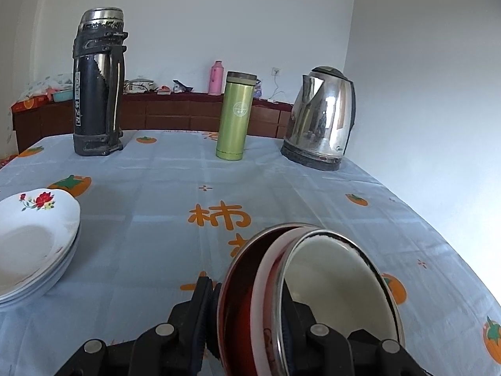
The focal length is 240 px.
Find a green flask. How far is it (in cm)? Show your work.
Pixel: (234, 115)
Edge pixels: (220, 114), (250, 119)
Size in pixels = sqrt((250 - 220)^2 + (119 - 114)^2) = 30 px
True size: about 5.9 cm
Depth = focal length * true size / size in pixels = 240 * 5.9 / 30 = 47.2 cm
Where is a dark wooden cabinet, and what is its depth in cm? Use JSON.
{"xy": [177, 112], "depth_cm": 192.9}
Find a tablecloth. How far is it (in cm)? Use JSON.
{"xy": [157, 186], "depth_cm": 35.8}
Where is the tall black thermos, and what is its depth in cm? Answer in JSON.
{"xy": [98, 84], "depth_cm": 36.5}
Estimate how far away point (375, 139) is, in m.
1.851
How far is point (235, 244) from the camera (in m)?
0.270
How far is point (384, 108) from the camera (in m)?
1.675
